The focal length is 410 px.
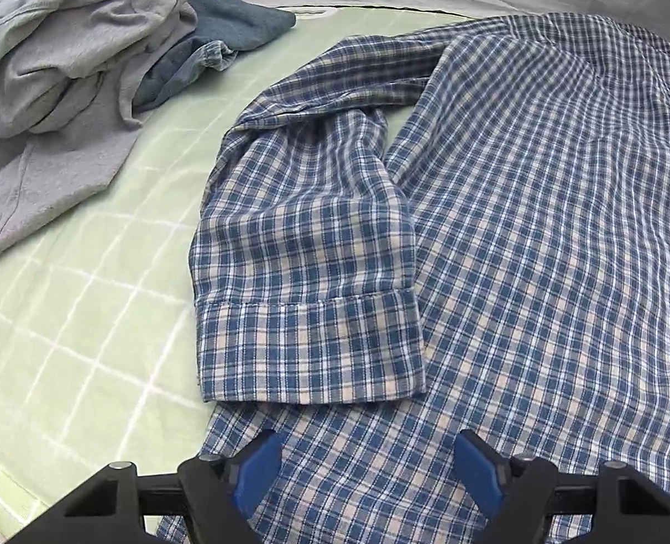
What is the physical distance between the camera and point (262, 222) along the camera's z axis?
18.9 cm

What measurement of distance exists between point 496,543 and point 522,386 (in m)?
0.122

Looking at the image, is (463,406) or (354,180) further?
(354,180)

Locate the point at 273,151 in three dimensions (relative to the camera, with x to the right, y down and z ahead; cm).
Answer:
(-3.5, -7.0, 23.1)

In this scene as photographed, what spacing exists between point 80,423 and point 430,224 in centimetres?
21.2

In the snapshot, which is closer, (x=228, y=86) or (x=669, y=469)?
(x=669, y=469)

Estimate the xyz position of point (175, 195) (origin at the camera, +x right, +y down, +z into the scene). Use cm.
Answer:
(-10.4, -5.3, 25.7)

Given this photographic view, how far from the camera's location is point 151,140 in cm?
30.3

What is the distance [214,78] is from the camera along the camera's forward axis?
35.7 cm

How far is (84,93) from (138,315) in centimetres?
22.4

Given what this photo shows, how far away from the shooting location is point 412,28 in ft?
1.357

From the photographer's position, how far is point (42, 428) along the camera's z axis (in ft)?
0.552

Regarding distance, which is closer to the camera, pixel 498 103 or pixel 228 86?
pixel 498 103

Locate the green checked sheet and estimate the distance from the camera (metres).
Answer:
[70,294], 0.218 metres

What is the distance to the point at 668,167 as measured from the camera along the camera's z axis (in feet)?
0.812

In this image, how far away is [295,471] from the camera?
0.151 m

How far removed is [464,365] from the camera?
17.4cm

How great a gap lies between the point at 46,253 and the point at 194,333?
0.497ft
